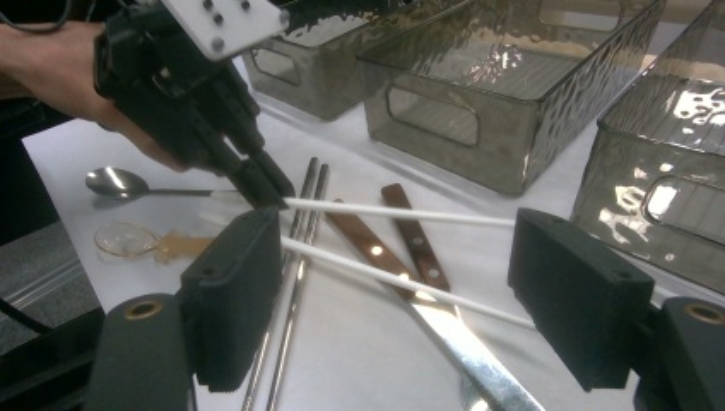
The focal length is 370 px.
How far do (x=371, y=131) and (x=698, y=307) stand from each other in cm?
28.8

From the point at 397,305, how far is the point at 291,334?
6.2 centimetres

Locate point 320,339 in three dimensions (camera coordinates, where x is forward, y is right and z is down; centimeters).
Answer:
(20.4, -2.2, 7.3)

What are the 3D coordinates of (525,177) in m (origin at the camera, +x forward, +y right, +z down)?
(0.255, 0.113, -0.021)

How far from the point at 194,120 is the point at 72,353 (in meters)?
0.219

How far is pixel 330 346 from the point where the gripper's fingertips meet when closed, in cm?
11.3

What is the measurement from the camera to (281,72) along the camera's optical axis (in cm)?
39.0

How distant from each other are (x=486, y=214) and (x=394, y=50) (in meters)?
0.169

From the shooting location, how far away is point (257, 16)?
7.64 inches

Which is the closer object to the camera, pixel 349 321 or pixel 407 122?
pixel 349 321

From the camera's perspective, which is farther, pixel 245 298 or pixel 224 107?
pixel 224 107

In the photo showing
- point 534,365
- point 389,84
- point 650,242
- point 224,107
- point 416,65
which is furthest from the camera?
point 416,65

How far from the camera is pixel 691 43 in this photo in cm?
29.8

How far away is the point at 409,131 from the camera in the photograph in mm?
300

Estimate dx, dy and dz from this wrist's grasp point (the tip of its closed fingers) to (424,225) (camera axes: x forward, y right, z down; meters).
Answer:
(0.145, 0.035, 0.004)

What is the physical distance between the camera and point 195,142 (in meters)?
0.216

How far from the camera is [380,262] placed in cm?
22.5

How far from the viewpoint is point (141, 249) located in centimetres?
27.3

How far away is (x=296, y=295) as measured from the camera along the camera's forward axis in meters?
0.227

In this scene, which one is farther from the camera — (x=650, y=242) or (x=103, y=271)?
(x=103, y=271)

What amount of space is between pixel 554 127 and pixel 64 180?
1.429ft

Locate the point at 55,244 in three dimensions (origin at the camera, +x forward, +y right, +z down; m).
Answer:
(1.289, -1.071, 0.129)

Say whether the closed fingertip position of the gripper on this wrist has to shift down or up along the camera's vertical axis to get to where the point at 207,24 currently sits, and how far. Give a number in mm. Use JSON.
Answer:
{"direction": "up", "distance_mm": 97}

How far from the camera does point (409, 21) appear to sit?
0.395 meters

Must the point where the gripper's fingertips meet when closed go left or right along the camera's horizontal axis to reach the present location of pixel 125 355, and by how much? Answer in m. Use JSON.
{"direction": "left", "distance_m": 0.043}

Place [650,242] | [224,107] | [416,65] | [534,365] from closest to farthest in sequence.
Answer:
[534,365], [650,242], [224,107], [416,65]

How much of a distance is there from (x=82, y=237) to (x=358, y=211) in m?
0.225
